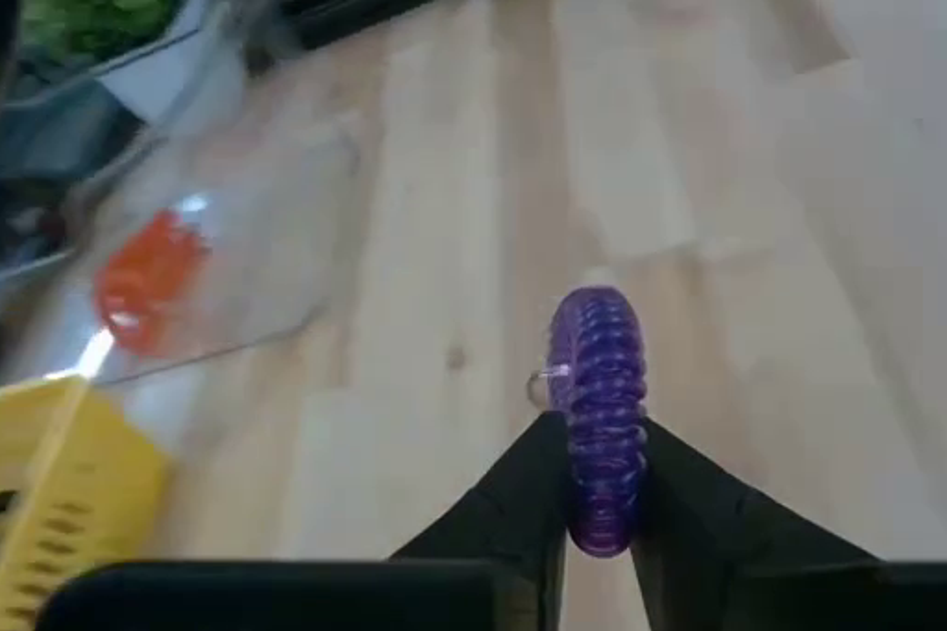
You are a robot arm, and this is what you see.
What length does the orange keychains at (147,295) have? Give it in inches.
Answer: about 3.3 in
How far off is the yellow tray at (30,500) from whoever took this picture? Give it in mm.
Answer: about 197 mm
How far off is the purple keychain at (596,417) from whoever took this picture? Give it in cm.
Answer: about 8.6 cm
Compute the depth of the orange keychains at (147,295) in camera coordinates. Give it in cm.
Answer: about 32.3 cm
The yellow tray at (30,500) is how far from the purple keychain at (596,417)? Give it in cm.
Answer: about 21.4 cm
